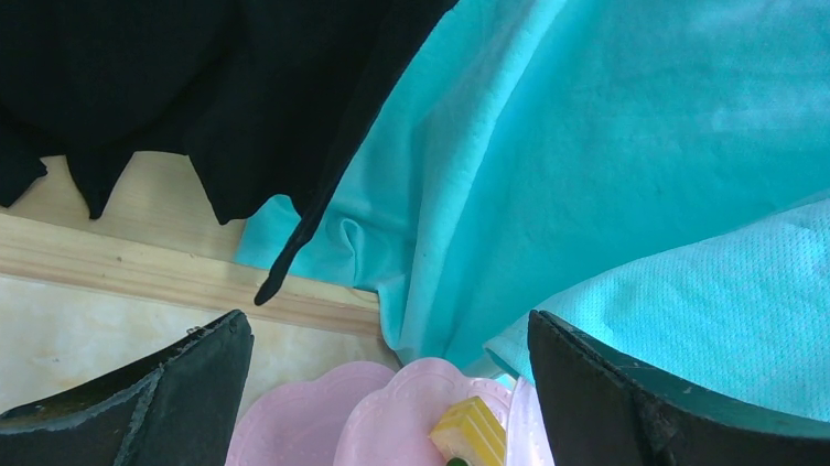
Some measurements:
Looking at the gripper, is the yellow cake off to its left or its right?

right

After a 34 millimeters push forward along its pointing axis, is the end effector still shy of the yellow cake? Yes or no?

no

